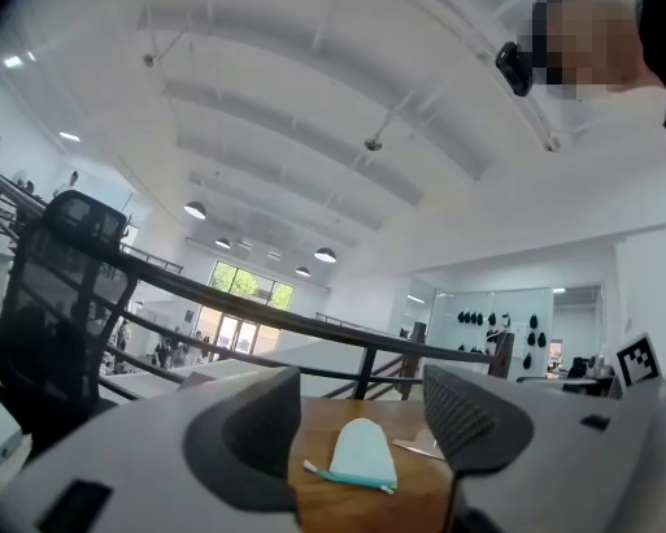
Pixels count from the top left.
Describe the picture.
A wrist camera view shows two dark gripper fingers over a wooden surface with a pale rounded object and a teal toothbrush-like item, in a bright white room with a dark railing, a black mesh chair and hanging lamps.
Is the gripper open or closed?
It is open.
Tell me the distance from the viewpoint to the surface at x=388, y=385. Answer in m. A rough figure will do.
2.5 m
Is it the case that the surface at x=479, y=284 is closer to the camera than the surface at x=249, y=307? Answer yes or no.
No
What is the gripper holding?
The gripper doesn't appear to be holding anything.
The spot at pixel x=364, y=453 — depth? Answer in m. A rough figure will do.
0.3 m
